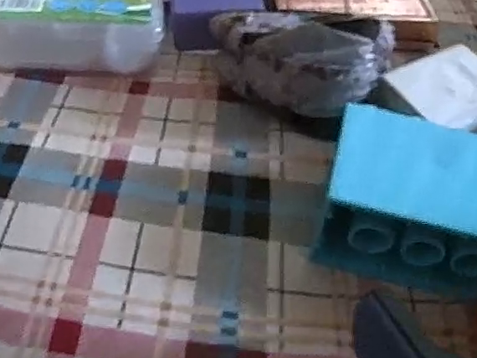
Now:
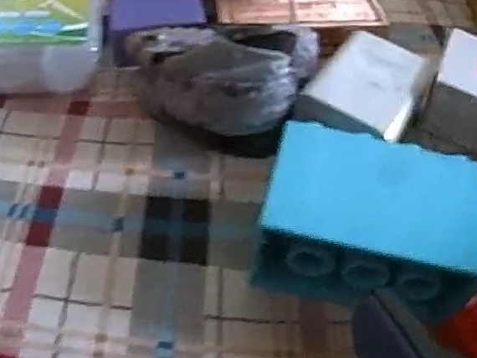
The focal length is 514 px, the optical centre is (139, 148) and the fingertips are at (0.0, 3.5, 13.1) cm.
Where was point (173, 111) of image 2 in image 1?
[260, 90]
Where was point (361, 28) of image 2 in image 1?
[414, 24]
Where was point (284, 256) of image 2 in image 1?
[346, 232]
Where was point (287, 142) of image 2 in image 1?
[348, 125]
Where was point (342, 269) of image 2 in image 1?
[401, 246]
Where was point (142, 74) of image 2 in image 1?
[228, 54]
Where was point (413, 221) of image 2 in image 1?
[467, 200]
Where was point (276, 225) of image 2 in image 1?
[345, 199]
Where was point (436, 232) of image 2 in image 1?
out of view
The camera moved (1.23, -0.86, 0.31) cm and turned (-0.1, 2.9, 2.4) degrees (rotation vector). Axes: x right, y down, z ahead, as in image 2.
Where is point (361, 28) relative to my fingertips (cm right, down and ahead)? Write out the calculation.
In image 1: (414, 24)
Lens distortion: too large to triangulate
Depth ≈ 19.5 cm
Right of the camera ≈ 9.2 cm
Down from the camera ≈ -4.9 cm
Offset = (right, down, depth) - fingertips = (9.2, -4.9, 19.5) - (0.0, 3.5, 13.1) = (9.2, -8.4, 6.4) cm
Between the fingers? no
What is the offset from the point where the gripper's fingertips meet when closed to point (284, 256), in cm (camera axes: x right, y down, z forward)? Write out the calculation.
In image 1: (346, 232)
Lens distortion: too large to triangulate
Depth ≈ 13.6 cm
Right of the camera ≈ 4.0 cm
Down from the camera ≈ 3.0 cm
Offset = (right, down, depth) - fingertips = (4.0, 3.0, 13.6) - (0.0, 3.5, 13.1) = (4.0, -0.5, 0.5) cm
Between the fingers? maybe
